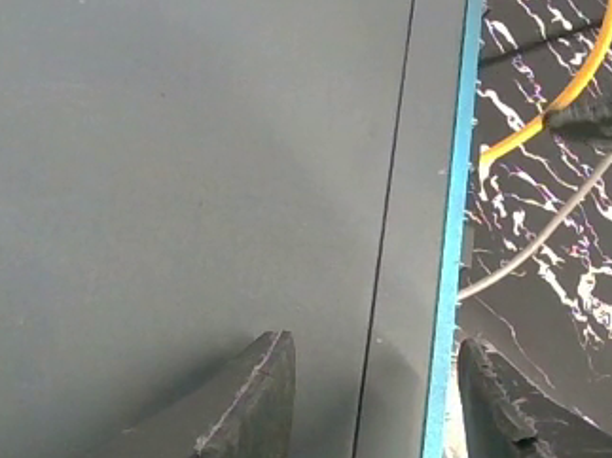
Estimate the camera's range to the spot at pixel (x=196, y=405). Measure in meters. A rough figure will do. about 0.10 meters
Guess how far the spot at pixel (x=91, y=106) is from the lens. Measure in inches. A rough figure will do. about 6 inches
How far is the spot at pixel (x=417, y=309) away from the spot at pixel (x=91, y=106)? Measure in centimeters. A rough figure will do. about 8 centimeters
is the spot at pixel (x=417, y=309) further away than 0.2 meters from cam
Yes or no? no
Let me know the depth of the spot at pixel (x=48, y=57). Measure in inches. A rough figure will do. about 6 inches
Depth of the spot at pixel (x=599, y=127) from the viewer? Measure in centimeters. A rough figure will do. about 23 centimeters
